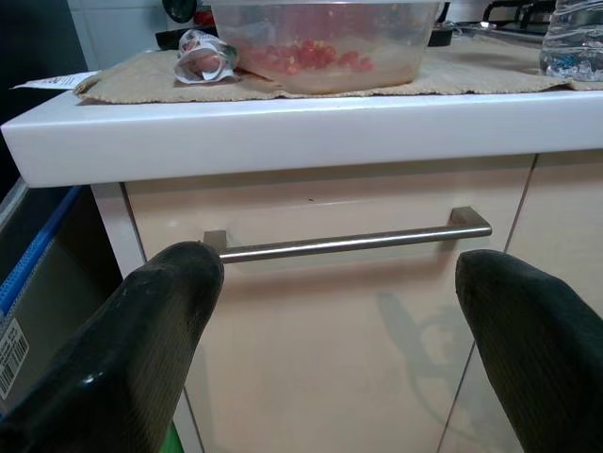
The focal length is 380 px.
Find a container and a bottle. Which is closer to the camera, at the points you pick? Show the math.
Container: pixel (315, 47), depth ≈ 21.5 cm
Bottle: pixel (572, 44), depth ≈ 26.1 cm
Compare the depths: 21.5 < 26.1
Closer to the camera: container
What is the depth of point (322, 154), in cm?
22.2
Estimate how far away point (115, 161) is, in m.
0.206
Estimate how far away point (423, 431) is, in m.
0.454
